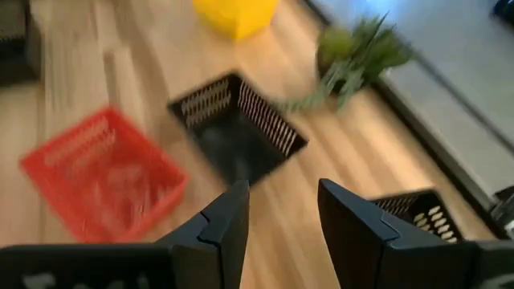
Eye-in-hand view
Question: How do I reposition the tool tip sideways and up or down so it's aimed at the plant at [358, 52]?
Answer: 127 millimetres to the right; 50 millimetres up

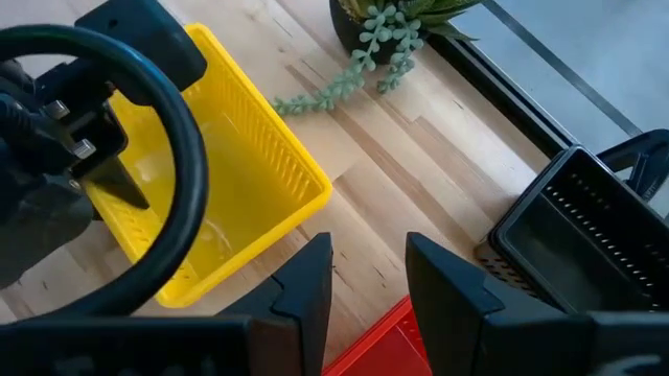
Question: How do I reposition the tool tip sideways and up or down so it's aimed at the small potted green plant at [392, 30]?
Answer: 32 millimetres to the right; 80 millimetres up

